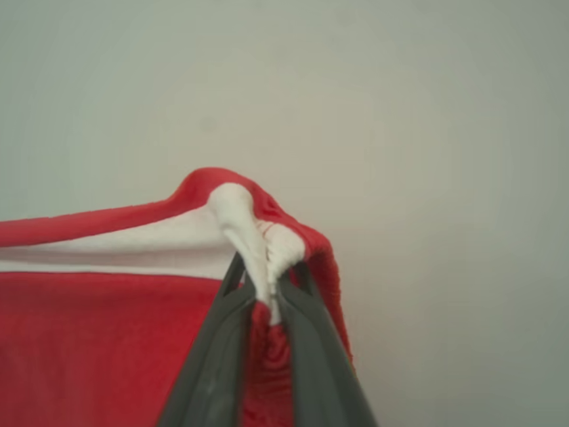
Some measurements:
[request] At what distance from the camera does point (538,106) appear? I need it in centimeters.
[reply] About 27.6 cm from the camera.
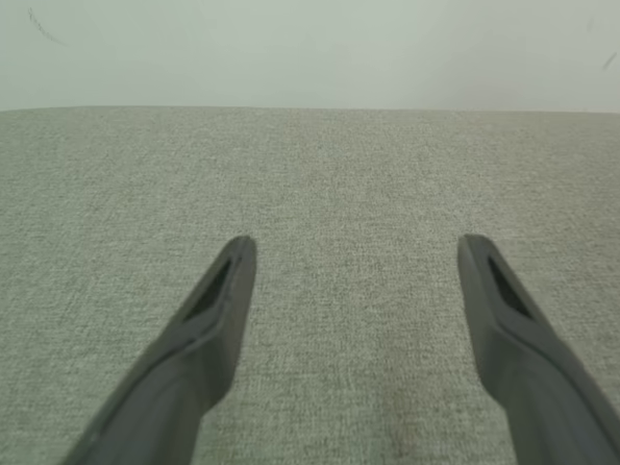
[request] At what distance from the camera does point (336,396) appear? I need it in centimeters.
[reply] About 15.0 cm from the camera.
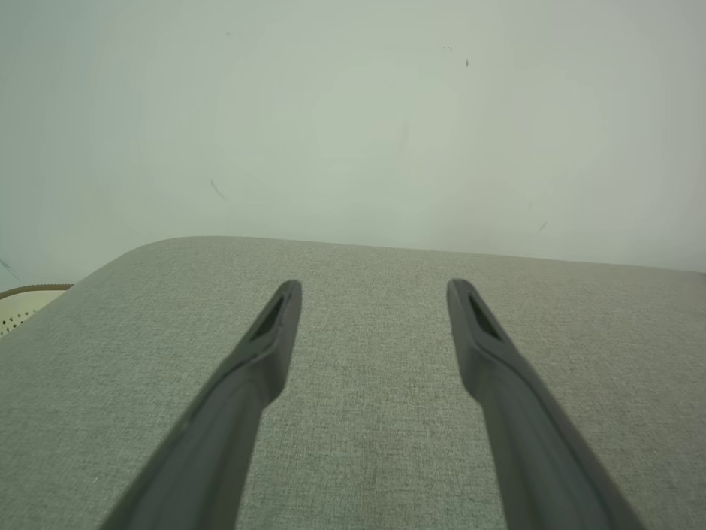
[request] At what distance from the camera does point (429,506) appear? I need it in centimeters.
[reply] About 18.3 cm from the camera.
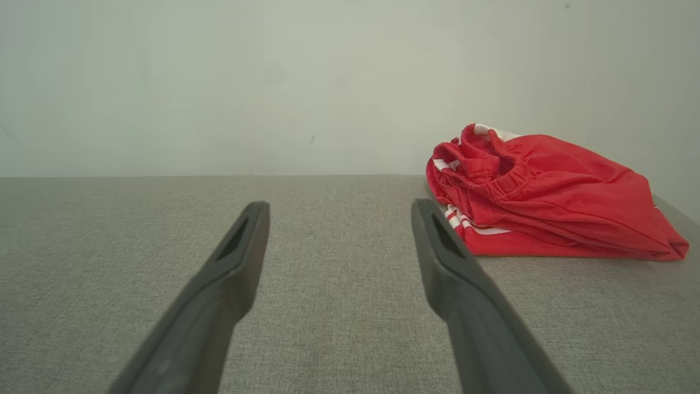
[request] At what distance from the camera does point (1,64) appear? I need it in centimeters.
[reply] About 54.4 cm from the camera.
